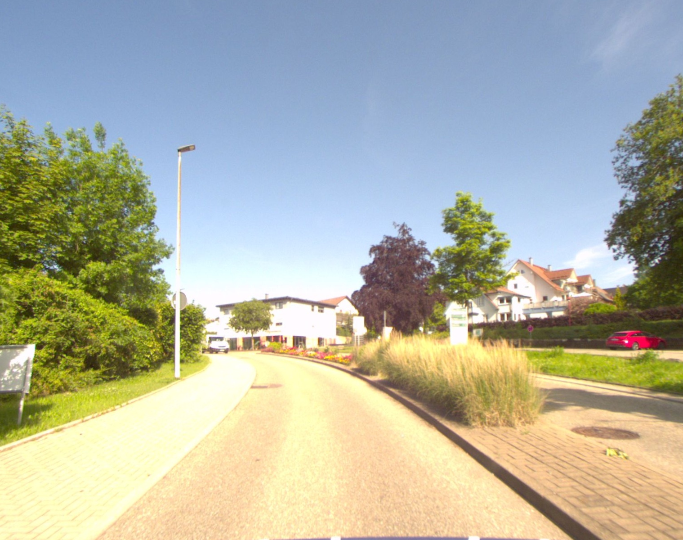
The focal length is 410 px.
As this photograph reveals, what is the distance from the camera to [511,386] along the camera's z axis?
5.59 m

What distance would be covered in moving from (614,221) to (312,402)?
35.2 metres

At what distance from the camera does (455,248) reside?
80.8ft

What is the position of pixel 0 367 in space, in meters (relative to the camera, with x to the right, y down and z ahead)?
(-5.47, 1.57, 6.34)

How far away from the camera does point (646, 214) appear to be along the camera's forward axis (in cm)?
3254

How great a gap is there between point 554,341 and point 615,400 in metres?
35.6

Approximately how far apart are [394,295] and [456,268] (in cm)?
3355

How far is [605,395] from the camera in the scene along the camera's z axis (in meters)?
9.60

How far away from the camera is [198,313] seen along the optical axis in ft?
63.6

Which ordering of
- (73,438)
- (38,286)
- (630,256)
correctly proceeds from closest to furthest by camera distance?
(73,438)
(38,286)
(630,256)

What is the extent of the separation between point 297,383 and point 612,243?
108 ft

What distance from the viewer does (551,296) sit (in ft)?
247

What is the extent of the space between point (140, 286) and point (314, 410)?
26.7ft

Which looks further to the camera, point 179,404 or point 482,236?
point 482,236

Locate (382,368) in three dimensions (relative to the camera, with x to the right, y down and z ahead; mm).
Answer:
(1345, 3231, 12984)

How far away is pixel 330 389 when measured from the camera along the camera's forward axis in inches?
455

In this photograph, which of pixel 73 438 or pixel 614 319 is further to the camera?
pixel 614 319

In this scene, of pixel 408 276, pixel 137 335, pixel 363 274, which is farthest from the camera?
pixel 363 274

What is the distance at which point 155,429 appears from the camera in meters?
6.76

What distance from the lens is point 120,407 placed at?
318 inches

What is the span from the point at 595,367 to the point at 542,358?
487 centimetres

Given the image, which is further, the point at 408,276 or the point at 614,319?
the point at 408,276

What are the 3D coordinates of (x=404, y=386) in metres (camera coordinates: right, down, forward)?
(1.49, 2.77, 9.38)
